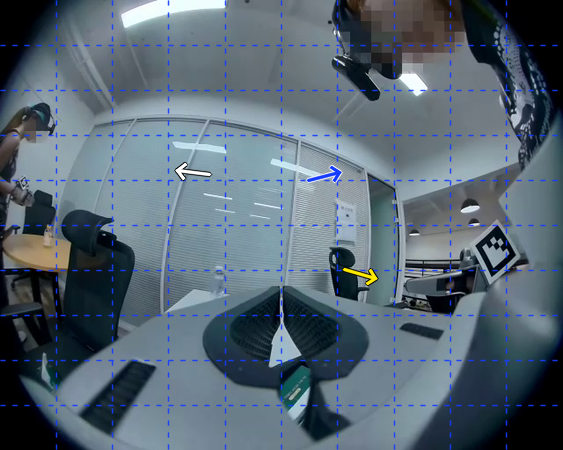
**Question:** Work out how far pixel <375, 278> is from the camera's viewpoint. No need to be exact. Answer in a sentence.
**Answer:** It's roughly 6 feet from the lens.

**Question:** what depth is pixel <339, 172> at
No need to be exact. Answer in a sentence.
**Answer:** I'd estimate 5 feet.

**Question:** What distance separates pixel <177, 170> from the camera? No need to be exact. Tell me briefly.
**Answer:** Maybe 3 feet.

